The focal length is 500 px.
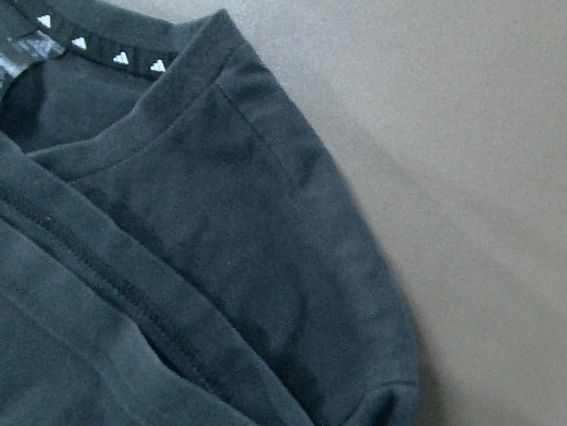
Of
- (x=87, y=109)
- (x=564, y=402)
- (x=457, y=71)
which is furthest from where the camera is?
(x=87, y=109)

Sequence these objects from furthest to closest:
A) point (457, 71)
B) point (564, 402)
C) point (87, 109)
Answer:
point (87, 109)
point (457, 71)
point (564, 402)

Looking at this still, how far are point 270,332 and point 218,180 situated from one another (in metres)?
0.060

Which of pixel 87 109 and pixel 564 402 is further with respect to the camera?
pixel 87 109

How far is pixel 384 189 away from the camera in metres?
0.179

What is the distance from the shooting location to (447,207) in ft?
0.568

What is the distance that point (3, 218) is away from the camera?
20.6cm

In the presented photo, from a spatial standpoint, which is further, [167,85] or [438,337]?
[167,85]

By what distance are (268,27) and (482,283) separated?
125 millimetres

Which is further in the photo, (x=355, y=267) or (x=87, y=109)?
(x=87, y=109)

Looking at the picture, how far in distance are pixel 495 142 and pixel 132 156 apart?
13.6 cm

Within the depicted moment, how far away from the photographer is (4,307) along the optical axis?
0.199 meters

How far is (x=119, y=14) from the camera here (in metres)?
0.211

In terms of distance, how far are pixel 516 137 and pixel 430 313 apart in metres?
0.067

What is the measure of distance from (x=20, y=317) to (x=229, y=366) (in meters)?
0.084

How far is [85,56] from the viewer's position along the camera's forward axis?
0.705 feet

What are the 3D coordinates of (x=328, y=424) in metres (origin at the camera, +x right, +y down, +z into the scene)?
(0.015, 0.072, 0.171)

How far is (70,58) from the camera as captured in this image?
0.708 feet

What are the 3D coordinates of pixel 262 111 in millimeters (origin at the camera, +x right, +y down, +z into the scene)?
(-8, -38, 188)

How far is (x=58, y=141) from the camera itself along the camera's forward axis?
0.210 meters

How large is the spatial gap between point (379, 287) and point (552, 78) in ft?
0.307

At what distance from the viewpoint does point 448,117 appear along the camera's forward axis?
0.581 ft

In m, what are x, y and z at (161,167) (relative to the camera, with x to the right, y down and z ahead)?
(-0.047, -0.018, 0.198)
